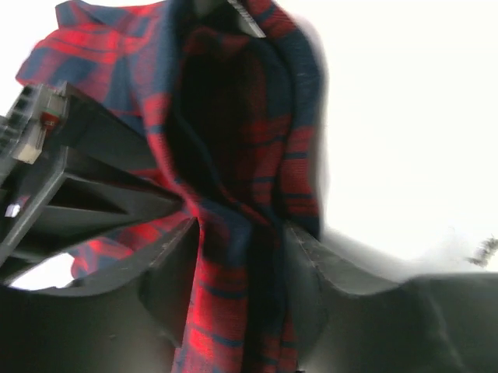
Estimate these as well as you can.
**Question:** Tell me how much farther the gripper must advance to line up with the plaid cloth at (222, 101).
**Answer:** In the gripper's forward direction, the gap from the tips to the plaid cloth at (222, 101) measures 56 millimetres.

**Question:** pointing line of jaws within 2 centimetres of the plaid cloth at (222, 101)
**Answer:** No.

